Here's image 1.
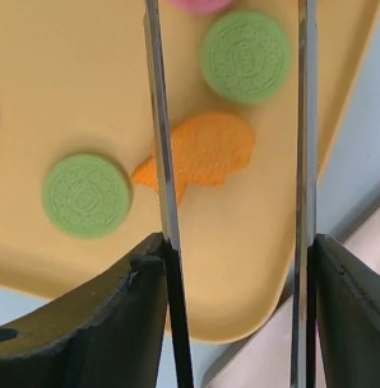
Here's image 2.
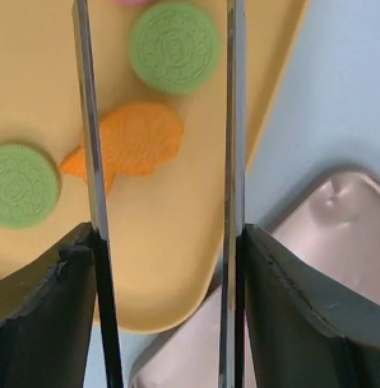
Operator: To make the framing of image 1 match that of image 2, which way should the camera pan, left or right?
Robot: Right
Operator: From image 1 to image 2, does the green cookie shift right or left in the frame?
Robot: Left
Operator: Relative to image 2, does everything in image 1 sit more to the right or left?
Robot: Right
